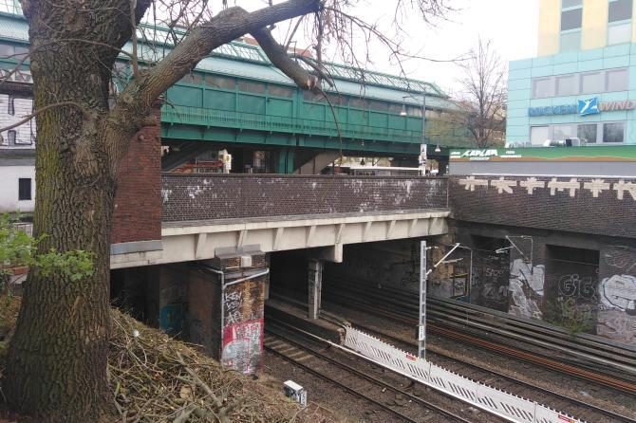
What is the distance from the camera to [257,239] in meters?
16.3

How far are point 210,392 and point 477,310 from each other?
15.5 metres

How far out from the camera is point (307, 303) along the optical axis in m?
21.2

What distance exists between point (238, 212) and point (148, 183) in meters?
3.20

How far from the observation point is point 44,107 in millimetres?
4441

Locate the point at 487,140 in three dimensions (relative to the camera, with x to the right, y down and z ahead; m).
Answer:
(12.56, -5.24, 39.88)

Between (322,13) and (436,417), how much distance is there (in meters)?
9.64

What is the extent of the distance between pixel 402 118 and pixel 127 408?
29022 mm

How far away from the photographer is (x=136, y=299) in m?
17.3

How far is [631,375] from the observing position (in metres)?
14.8

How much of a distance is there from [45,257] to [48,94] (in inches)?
63.2

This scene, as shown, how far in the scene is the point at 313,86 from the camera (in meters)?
6.08

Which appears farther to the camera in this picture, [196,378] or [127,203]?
[127,203]

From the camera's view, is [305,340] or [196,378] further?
[305,340]

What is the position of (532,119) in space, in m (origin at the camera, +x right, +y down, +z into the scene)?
(13.19, -5.70, 33.16)

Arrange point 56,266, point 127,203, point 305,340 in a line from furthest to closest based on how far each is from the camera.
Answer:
point 305,340 → point 127,203 → point 56,266

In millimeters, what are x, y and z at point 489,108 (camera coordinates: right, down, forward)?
(11873, -7137, 37281)

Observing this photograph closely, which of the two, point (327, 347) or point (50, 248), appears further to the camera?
point (327, 347)

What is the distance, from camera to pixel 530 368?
52.2 ft

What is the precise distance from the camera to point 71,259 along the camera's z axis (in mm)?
4207

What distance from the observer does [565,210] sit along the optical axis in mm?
18562

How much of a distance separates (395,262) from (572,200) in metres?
7.73

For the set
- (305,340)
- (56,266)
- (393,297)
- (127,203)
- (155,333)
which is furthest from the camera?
(393,297)
